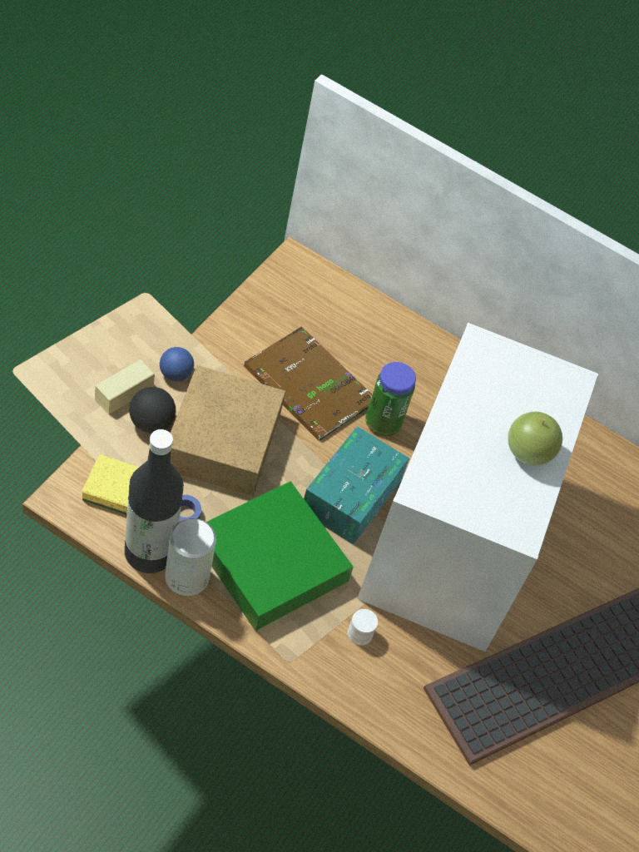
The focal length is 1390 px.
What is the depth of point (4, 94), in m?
3.929
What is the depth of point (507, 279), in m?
2.278
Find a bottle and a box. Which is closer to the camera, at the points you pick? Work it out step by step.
Bottle: at (153, 507), depth ≈ 192.3 cm
Box: at (355, 484), depth ≈ 214.2 cm
Comparison: 192.3 < 214.2
Closer: bottle
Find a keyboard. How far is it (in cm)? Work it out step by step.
Pixel: (541, 679)
Edges: (530, 638), (567, 717)
Span in the image = sqrt((567 - 530)^2 + (717 - 638)^2) = 87 px
Real span ≈ 13.1 cm
Distance from the camera = focal length * real span / span in the image = 1390 * 13.1 / 87 = 209.3 cm
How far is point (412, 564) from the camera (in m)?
1.977
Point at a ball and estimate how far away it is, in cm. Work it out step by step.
Pixel: (176, 364)
Edges: (177, 347), (177, 381)
Span in the image = 381 - 347 = 34 px
Real span ≈ 5.5 cm
Distance from the camera = focal length * real span / span in the image = 1390 * 5.5 / 34 = 224.9 cm
